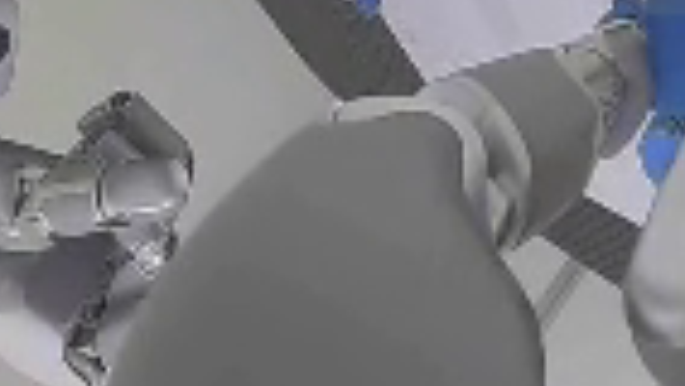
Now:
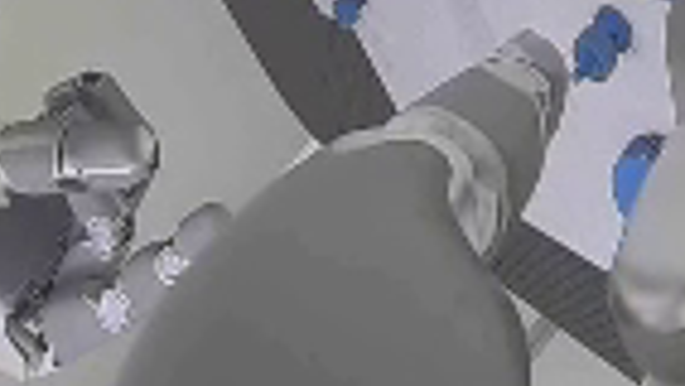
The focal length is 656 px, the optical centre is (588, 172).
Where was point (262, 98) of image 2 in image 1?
[288, 66]
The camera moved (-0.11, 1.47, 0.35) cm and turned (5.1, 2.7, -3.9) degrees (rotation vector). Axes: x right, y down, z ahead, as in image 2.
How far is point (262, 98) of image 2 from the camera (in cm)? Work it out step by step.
Same point in image 1: (288, 66)
Lens distortion: too large to triangulate
Depth ≈ 146.4 cm
